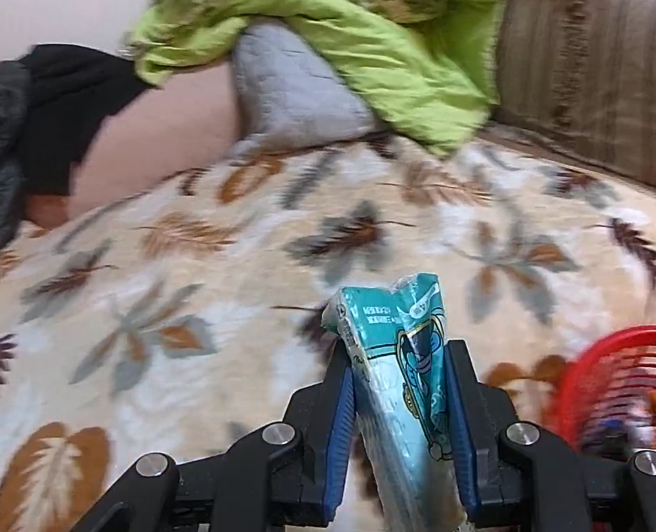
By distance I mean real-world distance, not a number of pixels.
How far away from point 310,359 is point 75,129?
64.4 cm

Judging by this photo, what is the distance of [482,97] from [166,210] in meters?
0.605

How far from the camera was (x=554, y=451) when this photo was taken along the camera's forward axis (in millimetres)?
67

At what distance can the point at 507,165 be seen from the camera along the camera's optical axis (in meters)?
0.607

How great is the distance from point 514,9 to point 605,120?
0.307 meters

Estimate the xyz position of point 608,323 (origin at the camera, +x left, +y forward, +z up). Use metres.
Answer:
(-0.254, 0.323, -0.057)

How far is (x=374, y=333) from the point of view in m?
0.109

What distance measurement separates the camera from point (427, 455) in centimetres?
9.9

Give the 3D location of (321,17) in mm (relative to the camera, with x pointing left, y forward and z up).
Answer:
(28, 707, 470)

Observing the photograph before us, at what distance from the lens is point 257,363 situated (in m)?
0.332

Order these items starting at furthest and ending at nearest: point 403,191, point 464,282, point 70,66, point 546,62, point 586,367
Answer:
1. point 70,66
2. point 546,62
3. point 403,191
4. point 464,282
5. point 586,367

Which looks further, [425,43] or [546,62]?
[425,43]

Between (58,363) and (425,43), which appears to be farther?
(425,43)

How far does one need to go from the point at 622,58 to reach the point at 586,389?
1.760ft

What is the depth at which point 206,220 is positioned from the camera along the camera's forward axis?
0.556 m

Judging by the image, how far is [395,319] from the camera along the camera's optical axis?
4.47 inches

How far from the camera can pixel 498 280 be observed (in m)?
0.377

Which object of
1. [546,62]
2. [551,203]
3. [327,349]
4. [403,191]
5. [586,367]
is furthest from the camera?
[546,62]

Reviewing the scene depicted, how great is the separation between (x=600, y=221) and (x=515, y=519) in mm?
486

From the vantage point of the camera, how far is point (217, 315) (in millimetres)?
393

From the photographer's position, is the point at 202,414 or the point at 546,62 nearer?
the point at 202,414

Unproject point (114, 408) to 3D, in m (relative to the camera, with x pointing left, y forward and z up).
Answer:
(0.178, 0.301, -0.116)

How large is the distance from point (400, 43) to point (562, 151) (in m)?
0.369
